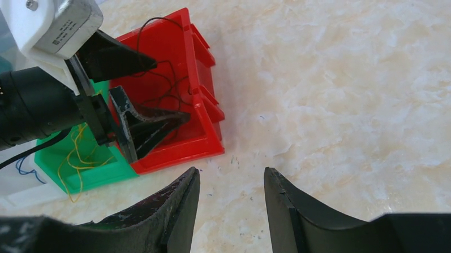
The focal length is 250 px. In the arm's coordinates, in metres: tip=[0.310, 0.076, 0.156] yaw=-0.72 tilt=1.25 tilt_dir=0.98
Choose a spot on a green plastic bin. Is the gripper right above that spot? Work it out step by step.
Green plastic bin: pixel (116, 171)
Going straight down, the gripper lands at: (279, 197)
Offset right in the image ~ -0.201 m
Offset up in the image ~ 0.033 m
Image right, in the arm's axes = (cos(yaw), sin(yaw)) = (cos(-0.72), sin(-0.72)) = (0.752, -0.659)
Image up, in the arm's axes = (-sin(yaw), cos(yaw)) = (0.659, 0.752)
Move = offset right * image right + offset up * image up = -0.201 * (0.752, -0.659) + 0.033 * (0.659, 0.752) = (-0.129, 0.157) m
Target = tip + move = (0.310, 0.076) + (-0.129, 0.157) = (0.181, 0.233) m
Distance to move = sqrt((-0.129)**2 + 0.157**2) = 0.203 m
Lined up (within 0.02 m)? 0.203 >= 0.02, so no
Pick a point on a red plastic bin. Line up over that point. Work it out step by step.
Red plastic bin: pixel (172, 42)
Going straight down, the gripper lands at: (279, 197)
Offset right in the image ~ -0.125 m
Offset up in the image ~ 0.205 m
Image right, in the arm's axes = (cos(yaw), sin(yaw)) = (cos(-0.72), sin(-0.72)) = (0.752, -0.659)
Image up, in the arm's axes = (-sin(yaw), cos(yaw)) = (0.659, 0.752)
Move = offset right * image right + offset up * image up = -0.125 * (0.752, -0.659) + 0.205 * (0.659, 0.752) = (0.041, 0.237) m
Target = tip + move = (0.310, 0.076) + (0.041, 0.237) = (0.351, 0.313) m
Distance to move = sqrt(0.041**2 + 0.237**2) = 0.241 m
Already lined up (within 0.02 m)? 0.241 >= 0.02, so no
